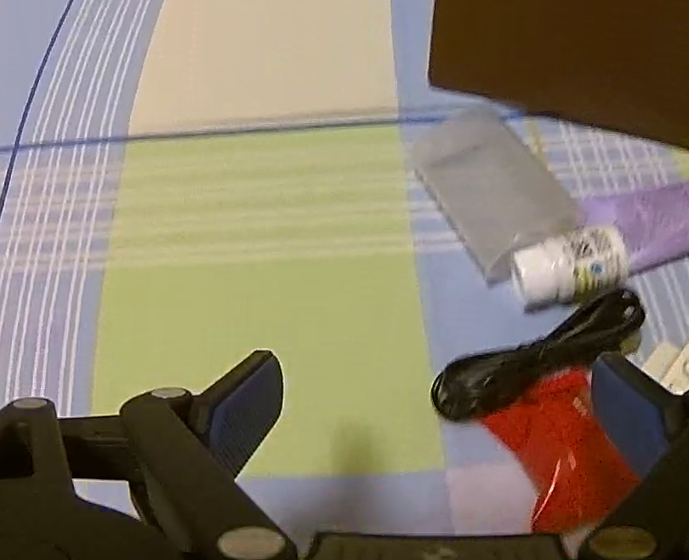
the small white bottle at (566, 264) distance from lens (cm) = 25
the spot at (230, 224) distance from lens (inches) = 12
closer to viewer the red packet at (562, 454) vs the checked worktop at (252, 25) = red packet
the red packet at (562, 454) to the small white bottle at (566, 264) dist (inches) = 3
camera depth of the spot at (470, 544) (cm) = 6
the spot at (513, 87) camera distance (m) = 0.30
